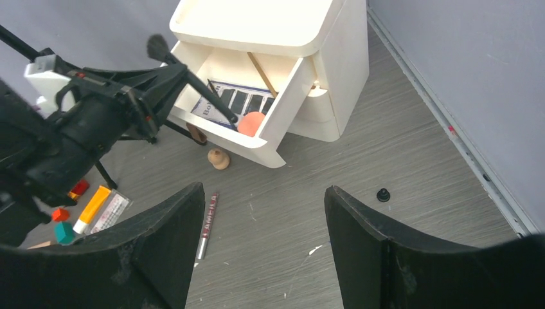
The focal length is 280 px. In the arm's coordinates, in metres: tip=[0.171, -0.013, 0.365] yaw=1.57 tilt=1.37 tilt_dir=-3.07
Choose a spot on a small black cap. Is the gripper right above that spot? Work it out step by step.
Small black cap: pixel (383, 194)
Going straight down, the gripper lands at: (341, 266)
Gap right in the picture ≈ 0.083 m
Gap up in the picture ≈ 0.107 m
Picture right, in the arm's axes = (cos(yaw), sin(yaw)) = (cos(1.57), sin(1.57)) = (0.001, 1.000)
Picture up, in the arm's axes = (-sin(yaw), cos(yaw)) = (-1.000, 0.001)
Move = gap right × picture right + gap up × picture up = 0.083 × (0.001, 1.000) + 0.107 × (-1.000, 0.001) = (-0.107, 0.083) m
New position = tip + move = (0.171, -0.013) + (-0.107, 0.083) = (0.064, 0.070) m
Length of the move = √((-0.107)² + 0.083²) = 0.135 m
Lined up (within 0.02 m)? 0.135 ≥ 0.02, so no
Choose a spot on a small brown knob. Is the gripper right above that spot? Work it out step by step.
Small brown knob: pixel (218, 157)
Going straight down, the gripper lands at: (341, 266)
Gap right in the picture ≈ -0.215 m
Gap up in the picture ≈ 0.214 m
Picture right, in the arm's axes = (cos(yaw), sin(yaw)) = (cos(1.57), sin(1.57)) = (0.001, 1.000)
Picture up, in the arm's axes = (-sin(yaw), cos(yaw)) = (-1.000, 0.001)
Move = gap right × picture right + gap up × picture up = -0.215 × (0.001, 1.000) + 0.214 × (-1.000, 0.001) = (-0.214, -0.215) m
New position = tip + move = (0.171, -0.013) + (-0.214, -0.215) = (-0.043, -0.228) m
Length of the move = √((-0.214)² + (-0.215)²) = 0.303 m
Lined up (within 0.02 m)? 0.303 ≥ 0.02, so no
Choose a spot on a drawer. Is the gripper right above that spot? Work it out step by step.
Drawer: pixel (220, 64)
Going straight down, the gripper lands at: (341, 266)
Gap right in the picture ≈ -0.155 m
Gap up in the picture ≈ 0.333 m
Picture right, in the arm's axes = (cos(yaw), sin(yaw)) = (cos(1.57), sin(1.57)) = (0.001, 1.000)
Picture up, in the arm's axes = (-sin(yaw), cos(yaw)) = (-1.000, 0.001)
Move = gap right × picture right + gap up × picture up = -0.155 × (0.001, 1.000) + 0.333 × (-1.000, 0.001) = (-0.333, -0.155) m
New position = tip + move = (0.171, -0.013) + (-0.333, -0.155) = (-0.162, -0.168) m
Length of the move = √((-0.333)² + (-0.155)²) = 0.367 m
Lined up (within 0.02 m)? 0.367 ≥ 0.02, so no
